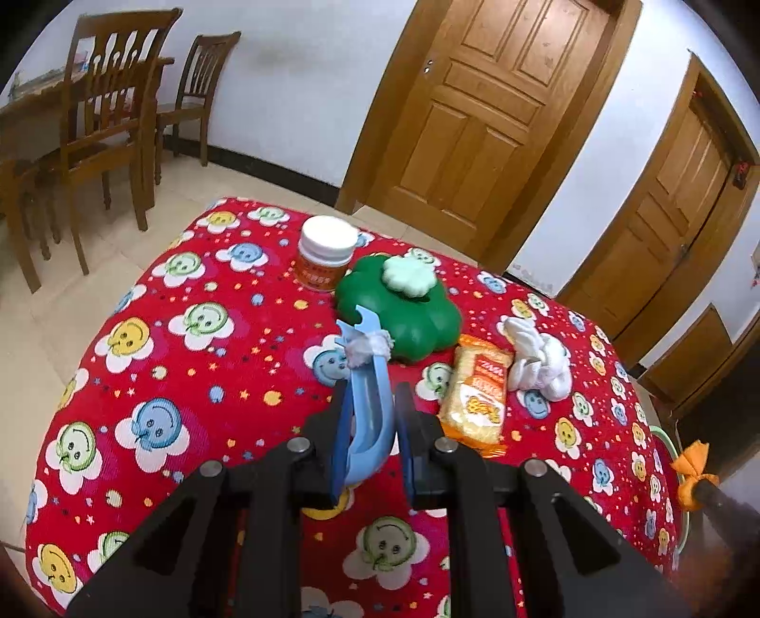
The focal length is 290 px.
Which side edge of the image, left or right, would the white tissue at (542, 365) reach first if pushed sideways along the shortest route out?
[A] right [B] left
A
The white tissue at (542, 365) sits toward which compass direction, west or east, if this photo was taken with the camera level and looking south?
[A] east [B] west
B
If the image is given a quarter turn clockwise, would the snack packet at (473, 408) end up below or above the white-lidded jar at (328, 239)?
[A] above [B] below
B
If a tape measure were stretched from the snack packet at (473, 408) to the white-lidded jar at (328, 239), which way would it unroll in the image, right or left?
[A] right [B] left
B
